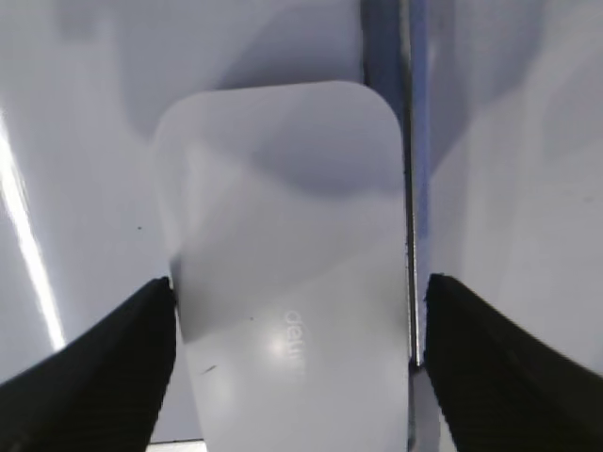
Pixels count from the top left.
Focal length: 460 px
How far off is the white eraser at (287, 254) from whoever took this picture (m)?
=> 0.123 metres
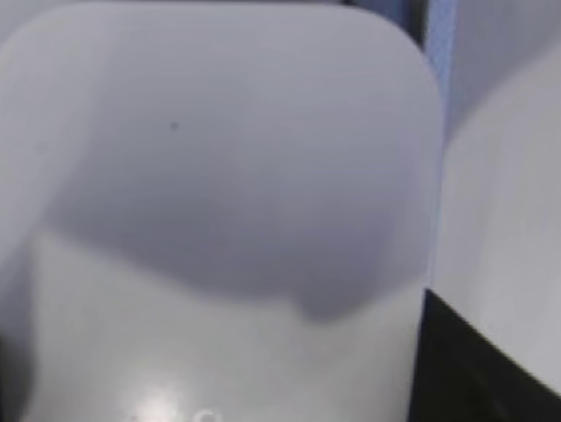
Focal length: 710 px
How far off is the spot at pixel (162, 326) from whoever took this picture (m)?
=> 0.106 metres
